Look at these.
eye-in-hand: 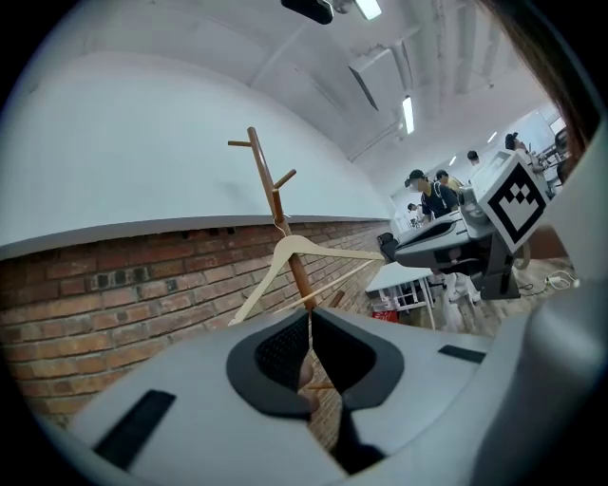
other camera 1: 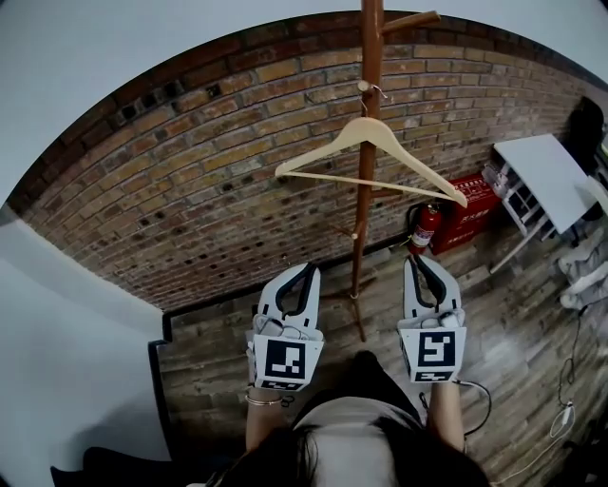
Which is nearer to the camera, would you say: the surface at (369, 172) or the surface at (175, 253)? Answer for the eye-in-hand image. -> The surface at (175, 253)
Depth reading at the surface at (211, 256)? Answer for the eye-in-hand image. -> 50.3 cm
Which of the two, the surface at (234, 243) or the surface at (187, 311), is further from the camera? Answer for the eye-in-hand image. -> The surface at (234, 243)
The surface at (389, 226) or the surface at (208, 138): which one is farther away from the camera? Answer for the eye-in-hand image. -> The surface at (389, 226)
